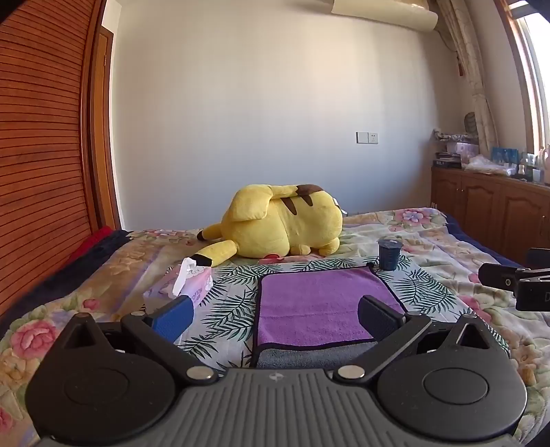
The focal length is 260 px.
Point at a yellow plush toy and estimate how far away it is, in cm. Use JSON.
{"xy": [277, 224], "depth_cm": 76.9}
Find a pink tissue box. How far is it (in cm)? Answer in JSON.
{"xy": [187, 287], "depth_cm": 46.2}
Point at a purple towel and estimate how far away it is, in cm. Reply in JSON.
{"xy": [319, 302], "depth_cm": 49.1}
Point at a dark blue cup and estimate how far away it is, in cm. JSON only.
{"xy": [389, 254], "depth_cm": 59.8}
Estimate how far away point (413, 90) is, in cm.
156.1
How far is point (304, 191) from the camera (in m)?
0.797
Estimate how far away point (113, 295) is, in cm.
52.4
